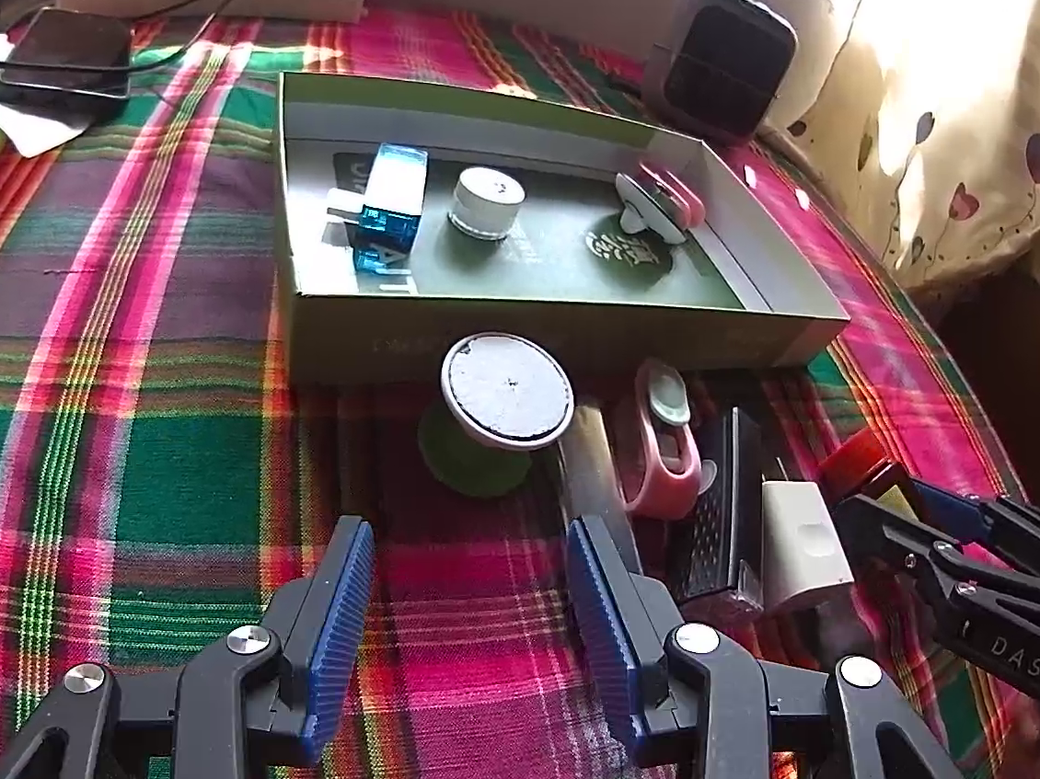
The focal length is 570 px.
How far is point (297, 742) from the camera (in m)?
0.063
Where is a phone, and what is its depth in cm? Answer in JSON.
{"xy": [68, 53], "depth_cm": 21.5}
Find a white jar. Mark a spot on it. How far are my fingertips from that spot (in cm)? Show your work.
Where the fingertips would meet: pixel (464, 531), depth ~ 13.1 cm
White jar: pixel (487, 200), depth ~ 21.0 cm
Forward = object depth - fingertip depth = 21.0 - 13.1 = 7.9 cm
Right of the fingertips ~ 0.9 cm
Down from the fingertips ~ -10.5 cm
Distance = sqrt(forward**2 + right**2 + down**2) = sqrt(7.9**2 + 0.9**2 + (-10.5)**2) = 13.2 cm
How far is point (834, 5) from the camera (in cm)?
48.0
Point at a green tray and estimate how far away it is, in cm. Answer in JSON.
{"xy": [560, 337], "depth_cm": 16.7}
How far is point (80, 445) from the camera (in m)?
0.126
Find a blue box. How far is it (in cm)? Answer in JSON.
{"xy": [390, 211], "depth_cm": 19.4}
